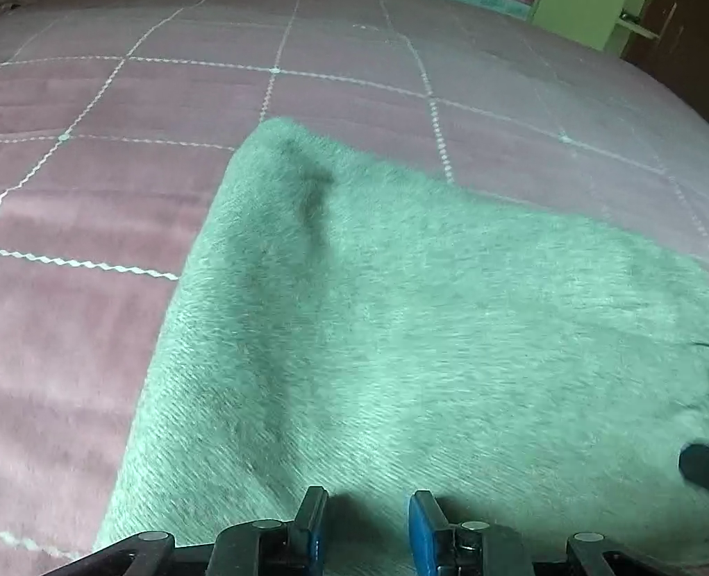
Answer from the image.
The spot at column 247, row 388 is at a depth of 184 mm.
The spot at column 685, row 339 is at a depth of 247 mm.
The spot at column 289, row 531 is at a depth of 102 mm.
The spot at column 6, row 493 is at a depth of 149 mm.
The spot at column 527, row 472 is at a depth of 175 mm.
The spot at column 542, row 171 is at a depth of 453 mm.
